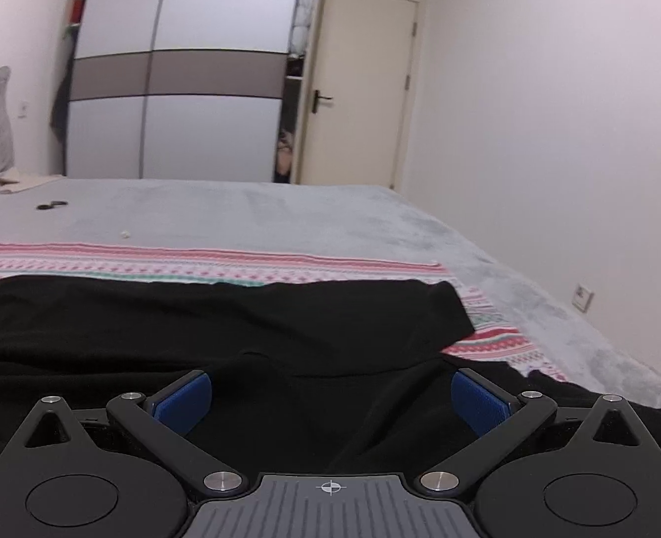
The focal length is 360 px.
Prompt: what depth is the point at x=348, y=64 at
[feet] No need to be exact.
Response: 8 ft

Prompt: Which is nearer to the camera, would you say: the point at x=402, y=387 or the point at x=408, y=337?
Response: the point at x=402, y=387

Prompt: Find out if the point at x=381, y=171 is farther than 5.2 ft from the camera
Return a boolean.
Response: true

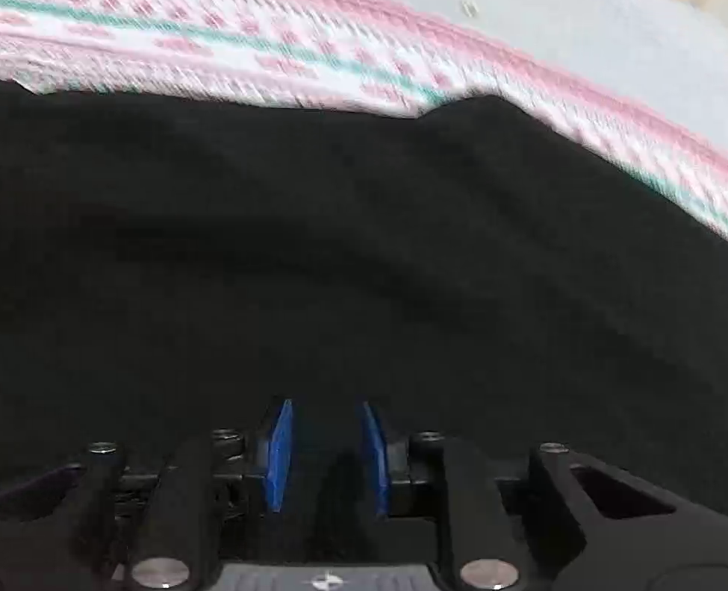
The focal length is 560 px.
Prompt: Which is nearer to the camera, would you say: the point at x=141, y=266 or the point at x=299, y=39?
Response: the point at x=141, y=266

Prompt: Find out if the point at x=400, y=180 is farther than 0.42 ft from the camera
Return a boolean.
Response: true

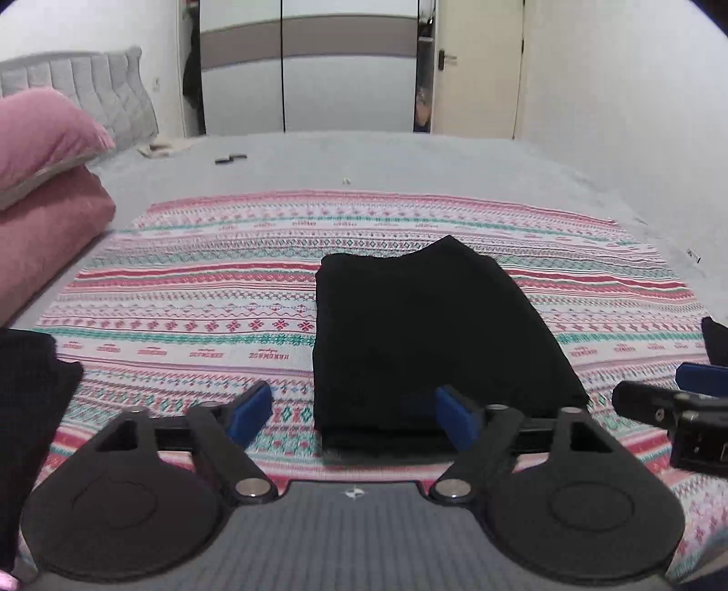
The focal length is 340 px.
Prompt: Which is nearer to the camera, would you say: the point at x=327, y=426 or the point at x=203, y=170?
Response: the point at x=327, y=426

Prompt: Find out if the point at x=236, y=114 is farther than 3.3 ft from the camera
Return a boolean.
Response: true

